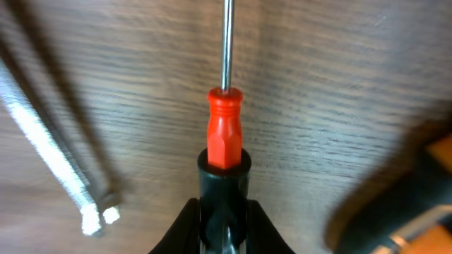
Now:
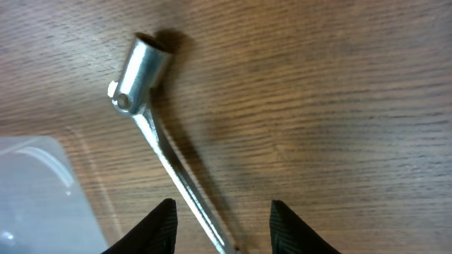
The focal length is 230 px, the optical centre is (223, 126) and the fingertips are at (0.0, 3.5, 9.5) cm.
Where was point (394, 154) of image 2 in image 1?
[299, 122]
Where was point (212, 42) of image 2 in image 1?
out of view
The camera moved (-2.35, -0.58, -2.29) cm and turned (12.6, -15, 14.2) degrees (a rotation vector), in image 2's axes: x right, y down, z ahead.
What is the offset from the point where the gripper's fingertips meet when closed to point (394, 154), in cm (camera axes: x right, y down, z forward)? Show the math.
Match in image 1: (299, 122)
Lens distortion: small, but the parallax is too slight for a reliable depth
Depth ≈ 10.2 cm
Right of the camera = (x - centre x) · depth / focal length = (394 - 223) · 10.2 / 230 = 7.6 cm
Down from the camera = (y - centre y) · depth / focal length = (154 - 126) · 10.2 / 230 = 1.2 cm
Offset = (right, down, depth) - fingertips = (7.6, 1.2, 10.2) - (0.0, 3.5, 9.5) = (7.6, -2.3, 0.7) cm
Would the fingertips close on that exact spot? no
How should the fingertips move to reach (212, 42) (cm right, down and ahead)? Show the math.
Match in image 1: out of view, so can't triangulate
Depth ≈ 9.6 cm
Right of the camera = (x - centre x) · depth / focal length = (212 - 223) · 9.6 / 230 = -0.5 cm
Down from the camera = (y - centre y) · depth / focal length = (42 - 126) · 9.6 / 230 = -3.5 cm
Offset = (right, down, depth) - fingertips = (-0.5, -3.5, 9.6) - (0.0, 3.5, 9.5) = (-0.5, -7.0, 0.1) cm
Would the fingertips close on that exact spot? no
